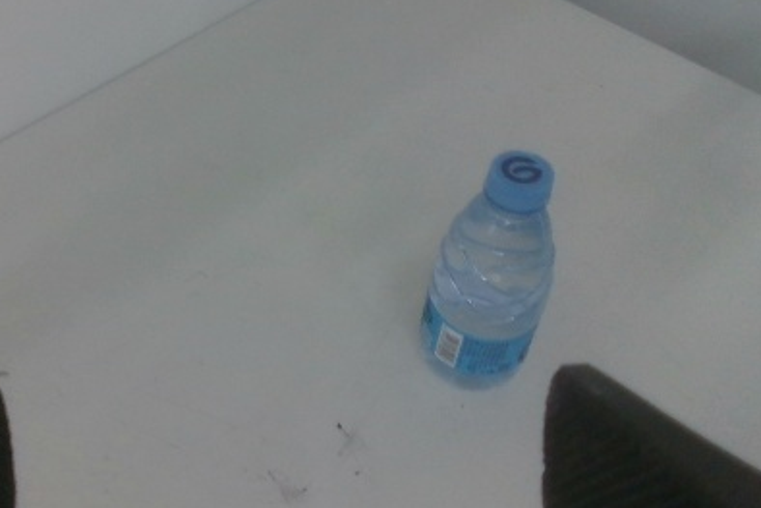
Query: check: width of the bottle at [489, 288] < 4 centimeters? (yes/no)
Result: No
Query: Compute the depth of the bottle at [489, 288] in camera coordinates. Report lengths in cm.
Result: Estimated at 45.8 centimeters.
